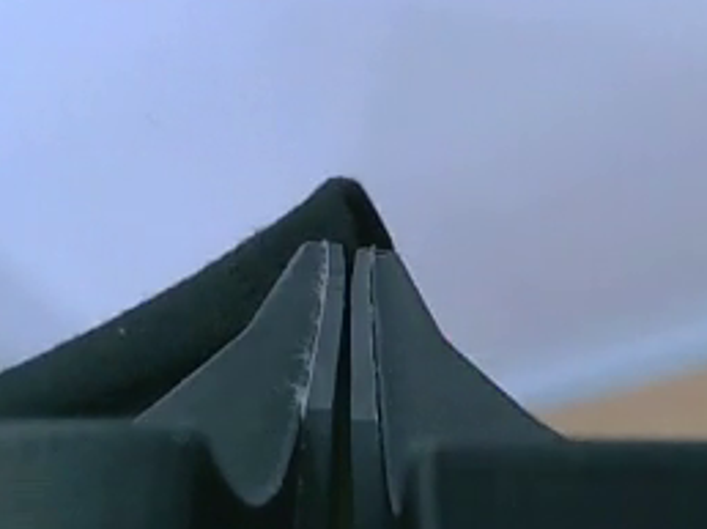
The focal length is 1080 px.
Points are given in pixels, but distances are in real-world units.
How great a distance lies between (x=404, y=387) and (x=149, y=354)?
12.4 cm

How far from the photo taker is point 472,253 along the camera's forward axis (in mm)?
876

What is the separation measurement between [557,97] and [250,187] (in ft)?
0.883

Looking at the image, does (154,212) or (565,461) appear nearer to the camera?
(565,461)

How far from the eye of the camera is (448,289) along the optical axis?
2.989ft

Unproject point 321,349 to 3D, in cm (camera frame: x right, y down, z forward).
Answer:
(-0.3, 0.8, 10.1)

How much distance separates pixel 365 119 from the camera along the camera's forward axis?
2.658 ft

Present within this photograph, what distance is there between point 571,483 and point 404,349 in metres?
0.066

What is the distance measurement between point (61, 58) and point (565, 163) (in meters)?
0.401

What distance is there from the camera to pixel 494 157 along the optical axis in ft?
2.648

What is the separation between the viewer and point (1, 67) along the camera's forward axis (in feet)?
2.816

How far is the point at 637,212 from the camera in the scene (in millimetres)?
810

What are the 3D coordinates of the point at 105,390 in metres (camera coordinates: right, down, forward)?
(-0.048, 0.024, 0.214)

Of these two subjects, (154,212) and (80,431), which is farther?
(154,212)

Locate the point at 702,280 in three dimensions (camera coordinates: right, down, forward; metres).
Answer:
(0.273, 0.012, 0.840)

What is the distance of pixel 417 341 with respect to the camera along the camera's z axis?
103 mm

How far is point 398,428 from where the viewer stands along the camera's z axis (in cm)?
8.2

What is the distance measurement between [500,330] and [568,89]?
0.253m

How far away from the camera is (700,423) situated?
84.8 centimetres

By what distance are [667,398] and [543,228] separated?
0.177m
